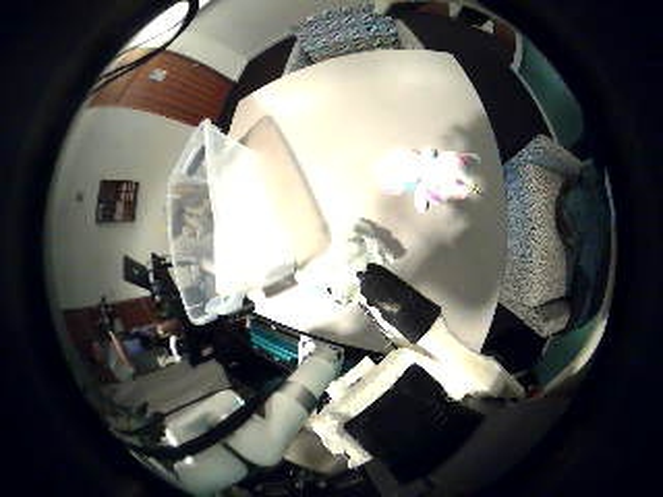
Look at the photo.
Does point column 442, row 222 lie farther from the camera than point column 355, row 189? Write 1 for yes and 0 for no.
0
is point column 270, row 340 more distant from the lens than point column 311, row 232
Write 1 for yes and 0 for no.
1
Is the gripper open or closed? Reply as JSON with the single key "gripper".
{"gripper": "open"}
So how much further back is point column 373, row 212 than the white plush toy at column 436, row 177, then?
roughly 10.7 centimeters
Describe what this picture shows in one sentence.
A fisheye view from a robot's camera shows a pale table with a clear plastic bin and small plush-like objects on it, with patterned seats around the table and a framed picture on the wall.
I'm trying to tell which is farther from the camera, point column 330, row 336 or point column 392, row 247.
point column 330, row 336
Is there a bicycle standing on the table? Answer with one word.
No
